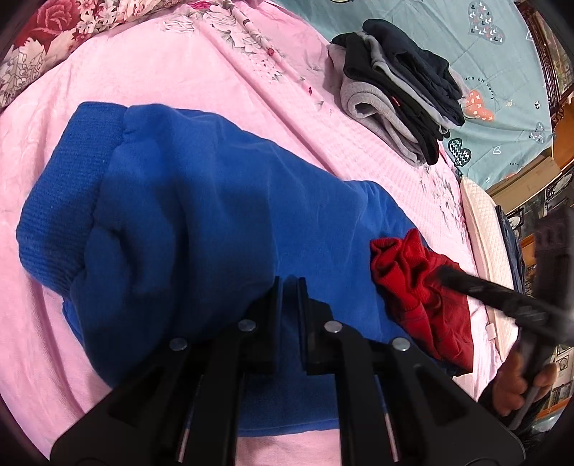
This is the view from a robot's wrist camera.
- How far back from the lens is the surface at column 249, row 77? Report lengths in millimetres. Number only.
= 205
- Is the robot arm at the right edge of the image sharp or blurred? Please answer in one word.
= Blurred
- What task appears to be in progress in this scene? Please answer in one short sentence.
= Clothes appear to be being folded on a bed.
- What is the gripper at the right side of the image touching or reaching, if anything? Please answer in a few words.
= A crumpled red cloth
